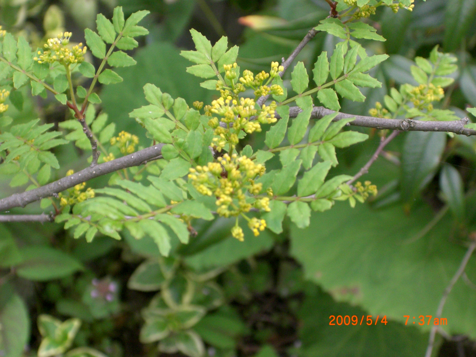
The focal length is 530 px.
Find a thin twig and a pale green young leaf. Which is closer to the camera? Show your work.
Thin twig: pixel (291, 59), depth ≈ 20.5 cm
Pale green young leaf: pixel (300, 120), depth ≈ 18.2 cm
Depths: 18.2 < 20.5
Closer to the camera: pale green young leaf
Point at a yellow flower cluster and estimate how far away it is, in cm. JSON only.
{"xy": [230, 184], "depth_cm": 16.6}
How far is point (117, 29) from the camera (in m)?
0.204
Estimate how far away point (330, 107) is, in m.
0.192
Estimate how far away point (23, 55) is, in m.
0.200
